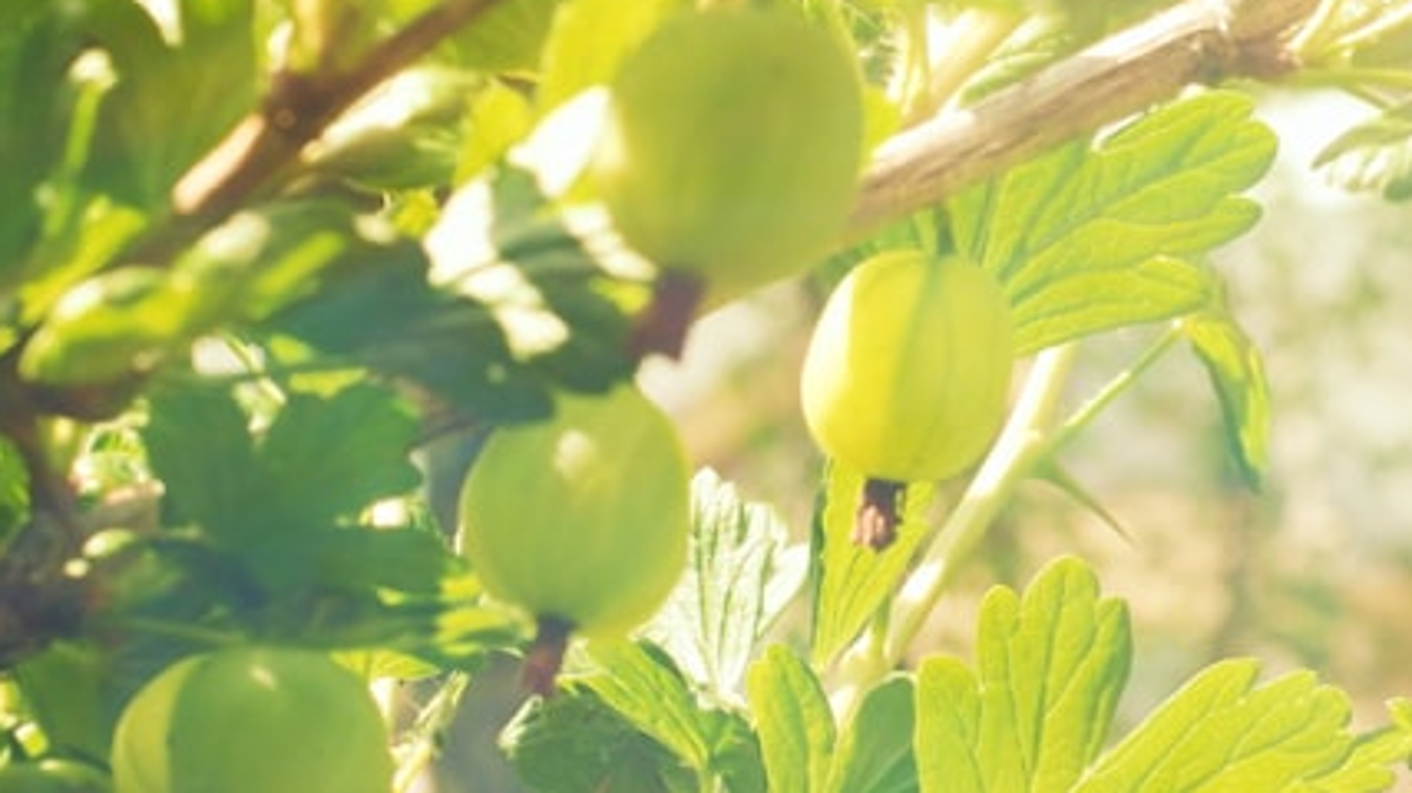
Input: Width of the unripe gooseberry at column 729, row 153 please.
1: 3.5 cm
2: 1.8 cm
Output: 2
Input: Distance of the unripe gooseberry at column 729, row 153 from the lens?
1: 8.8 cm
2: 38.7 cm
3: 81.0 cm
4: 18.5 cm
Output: 4
